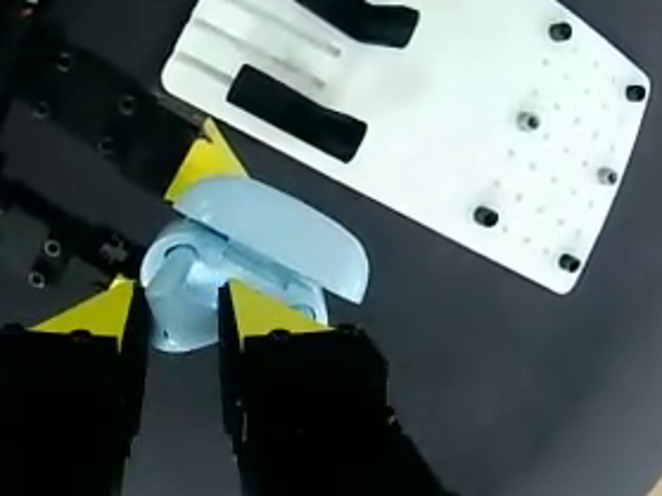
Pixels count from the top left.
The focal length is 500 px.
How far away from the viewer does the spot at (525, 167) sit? 0.290 meters.
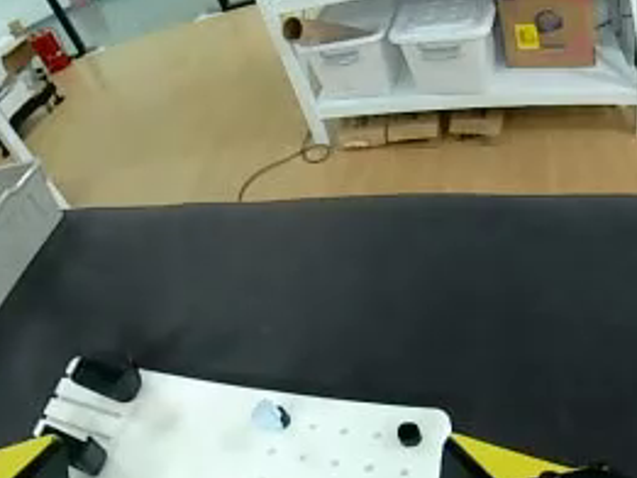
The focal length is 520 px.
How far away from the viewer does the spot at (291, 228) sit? 0.429 meters.
